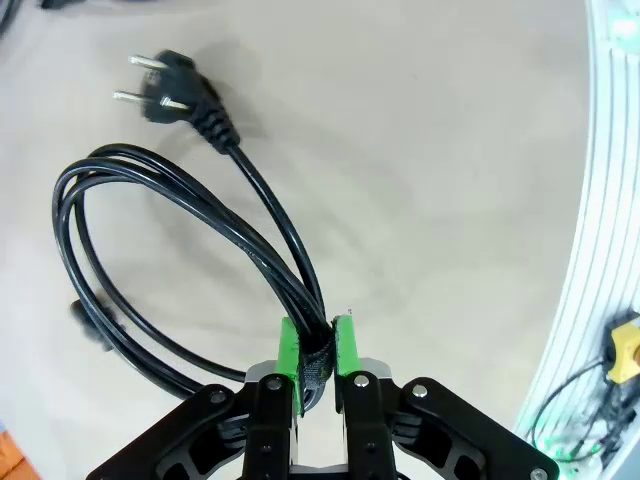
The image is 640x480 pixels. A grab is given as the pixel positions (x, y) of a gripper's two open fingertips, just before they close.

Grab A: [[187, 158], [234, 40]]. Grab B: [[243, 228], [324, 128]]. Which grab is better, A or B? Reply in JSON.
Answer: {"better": "A", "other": "off_balance"}

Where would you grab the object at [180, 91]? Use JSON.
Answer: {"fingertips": [[142, 131], [262, 88]]}

